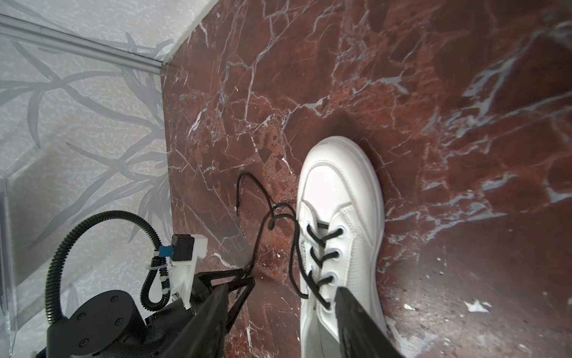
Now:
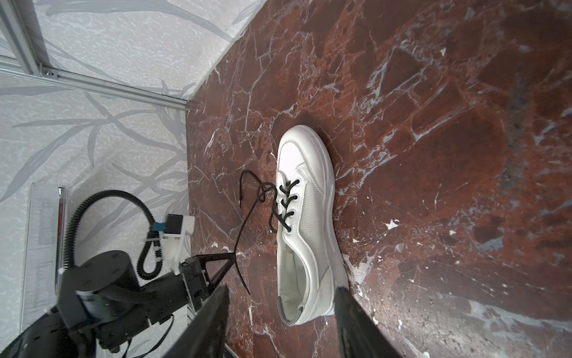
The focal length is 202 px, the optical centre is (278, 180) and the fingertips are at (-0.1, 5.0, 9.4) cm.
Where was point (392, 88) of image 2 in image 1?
[518, 105]
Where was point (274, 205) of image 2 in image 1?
[296, 246]
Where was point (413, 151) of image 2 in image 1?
[542, 216]
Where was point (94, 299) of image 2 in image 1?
out of view
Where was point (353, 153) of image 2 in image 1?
[421, 191]
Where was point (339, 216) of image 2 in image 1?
[385, 268]
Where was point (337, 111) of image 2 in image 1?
[400, 122]
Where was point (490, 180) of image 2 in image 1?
out of view
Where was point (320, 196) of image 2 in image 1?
[369, 251]
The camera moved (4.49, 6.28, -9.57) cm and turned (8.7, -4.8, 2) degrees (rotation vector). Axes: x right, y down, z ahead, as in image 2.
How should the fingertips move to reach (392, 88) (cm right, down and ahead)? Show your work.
In image 1: (518, 105)
Lens distortion: small
Corrected for the turn = (518, 105) rotated by (-8.7, 4.8, -2) degrees = (547, 123)
Shift in x = 547 − 392 = 155 px
Pixels from centre = 547 − 278 = 269 px
Depth = (focal length × move right − pixels from centre × move ahead) ÷ shift = (202 × 4.49 − 269 × (-9.57)) ÷ 155 = (906.98 − (-2574.33)) ÷ 155 = 3481.31 ÷ 155 = 22.5 cm
Right of the camera ≈ 12.7 cm
Down from the camera ≈ -9.6 cm
From the fingertips = (right, down, depth) − fingertips = (12.7, -9.6, 22.5) − (-0.1, 5.0, 9.4) = (12.8, -14.6, 13.1) cm
Is that point where the fingertips would close? no
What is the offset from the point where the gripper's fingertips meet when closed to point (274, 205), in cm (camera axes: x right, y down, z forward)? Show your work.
In image 1: (296, 246)
Lens distortion: small
Corrected for the turn = (296, 246) rotated by (-8.7, 4.8, -2) degrees = (318, 282)
Shift in y = 282 − 205 = 77 px
Pixels from centre = 282 − 180 = 102 px
Depth = (focal length × move down − pixels from centre × move ahead) ÷ shift = (202 × 6.28 − 102 × (-9.57)) ÷ 77 = (1268.56 − (-976.14)) ÷ 77 = 2244.7 ÷ 77 = 29.2 cm
Right of the camera ≈ -0.6 cm
Down from the camera ≈ 3.4 cm
From the fingertips = (right, down, depth) − fingertips = (-0.6, 3.4, 29.2) − (-0.1, 5.0, 9.4) = (-0.5, -1.6, 19.8) cm
Is that point where the fingertips would close? no
